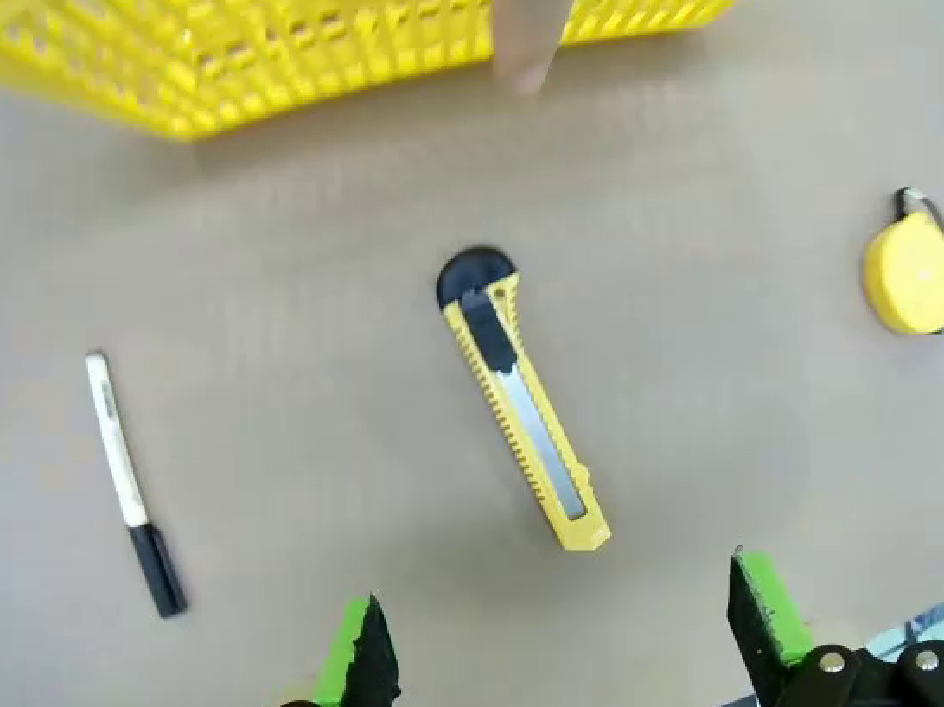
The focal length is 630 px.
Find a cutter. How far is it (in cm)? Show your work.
Pixel: (521, 408)
Endpoints: (465, 249), (571, 550)
Apparent size = sqrt((571 - 465)^2 + (550 - 249)^2) = 319 px
True size ≈ 14.3 cm
Distance from the camera = focal length * true size / apparent size = 630 * 14.3 / 319 = 28.2 cm
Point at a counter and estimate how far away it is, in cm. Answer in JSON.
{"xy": [735, 433], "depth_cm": 28.9}
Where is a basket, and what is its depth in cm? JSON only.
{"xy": [301, 44], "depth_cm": 19.9}
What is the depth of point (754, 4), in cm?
28.2
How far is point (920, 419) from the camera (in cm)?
29.6
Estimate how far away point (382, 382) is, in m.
0.278
